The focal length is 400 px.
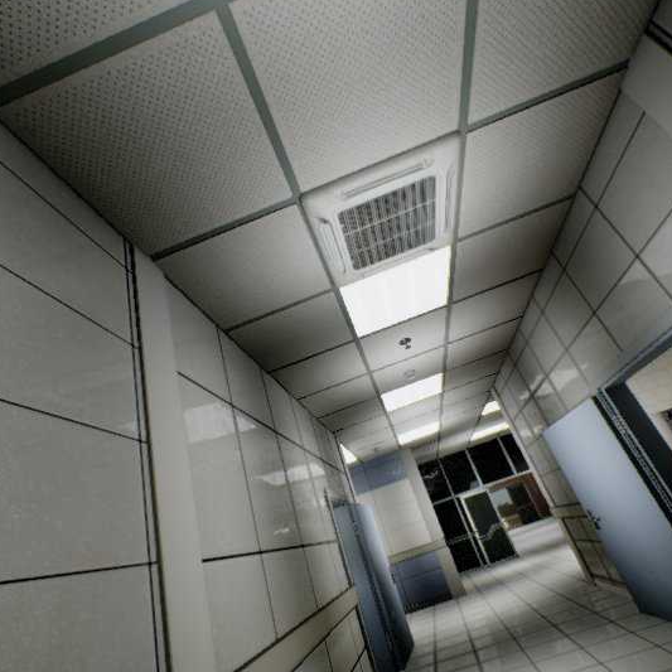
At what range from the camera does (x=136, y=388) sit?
184 centimetres

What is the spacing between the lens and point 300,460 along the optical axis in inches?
166

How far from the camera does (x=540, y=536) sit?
14.4m

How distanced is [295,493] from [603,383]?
9.83ft

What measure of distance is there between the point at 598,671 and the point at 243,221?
4.53 m

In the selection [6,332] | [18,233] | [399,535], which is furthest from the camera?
[399,535]

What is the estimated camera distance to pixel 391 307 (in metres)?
3.80

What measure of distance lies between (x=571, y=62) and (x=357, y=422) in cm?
559

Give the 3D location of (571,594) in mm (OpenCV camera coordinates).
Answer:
(3455, 3795, 5798)

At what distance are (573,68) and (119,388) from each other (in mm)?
2789

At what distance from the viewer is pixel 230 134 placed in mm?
1949

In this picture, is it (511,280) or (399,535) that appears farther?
(399,535)

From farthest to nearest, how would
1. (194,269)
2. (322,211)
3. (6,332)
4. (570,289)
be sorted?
1. (570,289)
2. (194,269)
3. (322,211)
4. (6,332)

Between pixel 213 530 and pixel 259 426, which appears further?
pixel 259 426

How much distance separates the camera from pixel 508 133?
2.45 meters

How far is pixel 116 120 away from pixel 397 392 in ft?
16.4

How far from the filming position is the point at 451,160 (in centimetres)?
243

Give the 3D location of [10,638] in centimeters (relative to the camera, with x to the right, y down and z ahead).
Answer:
(-78, 73, 94)

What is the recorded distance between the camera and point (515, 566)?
9.80 metres

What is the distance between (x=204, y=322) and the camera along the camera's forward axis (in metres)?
3.03

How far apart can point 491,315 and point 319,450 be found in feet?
9.09

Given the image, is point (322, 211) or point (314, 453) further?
point (314, 453)

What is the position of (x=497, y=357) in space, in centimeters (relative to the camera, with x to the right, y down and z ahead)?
(240, 33, 601)
